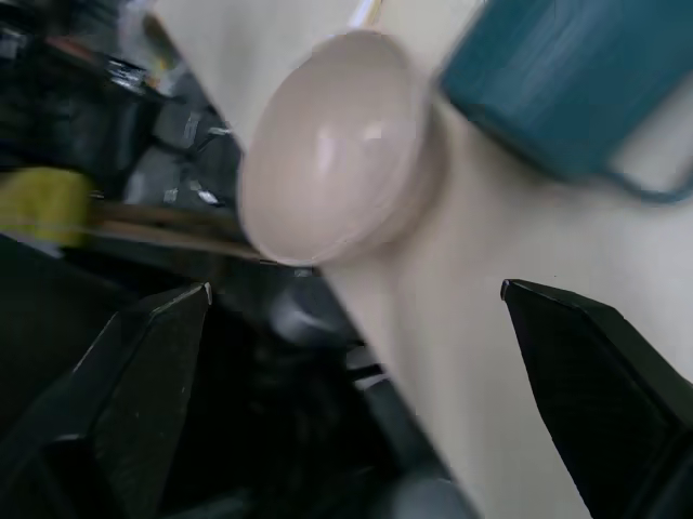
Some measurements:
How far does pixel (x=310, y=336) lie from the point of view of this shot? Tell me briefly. The distance between the lens and pixel (x=310, y=336) is 46.6cm.
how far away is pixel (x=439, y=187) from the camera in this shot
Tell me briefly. Pixel (x=439, y=187) is at a depth of 23.2cm.
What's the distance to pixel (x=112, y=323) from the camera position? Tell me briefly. The estimated depth of pixel (x=112, y=323) from the camera is 7.6cm.
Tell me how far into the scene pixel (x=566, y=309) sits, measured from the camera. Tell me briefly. The camera depth at pixel (x=566, y=309) is 7.7cm.
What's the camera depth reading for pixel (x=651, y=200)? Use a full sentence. Relative to the camera, pixel (x=651, y=200) sits at a depth of 16.5cm.
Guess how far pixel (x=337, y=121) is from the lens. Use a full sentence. Relative to the camera, pixel (x=337, y=121) sits at a depth of 27.2cm.
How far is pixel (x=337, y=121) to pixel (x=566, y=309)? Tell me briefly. Pixel (x=337, y=121) and pixel (x=566, y=309) sit about 22.1cm from each other.
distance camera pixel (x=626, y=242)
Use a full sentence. Seen from the camera, pixel (x=626, y=242) lies at a depth of 16.9cm.
